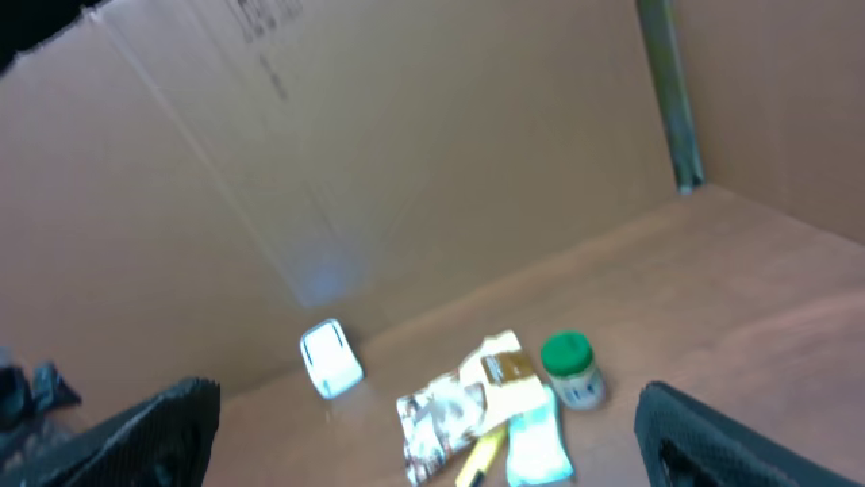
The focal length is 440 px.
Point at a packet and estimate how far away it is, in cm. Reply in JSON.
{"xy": [488, 391], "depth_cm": 58.2}
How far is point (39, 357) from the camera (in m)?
0.964
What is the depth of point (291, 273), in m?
0.907
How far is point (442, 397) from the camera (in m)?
0.654
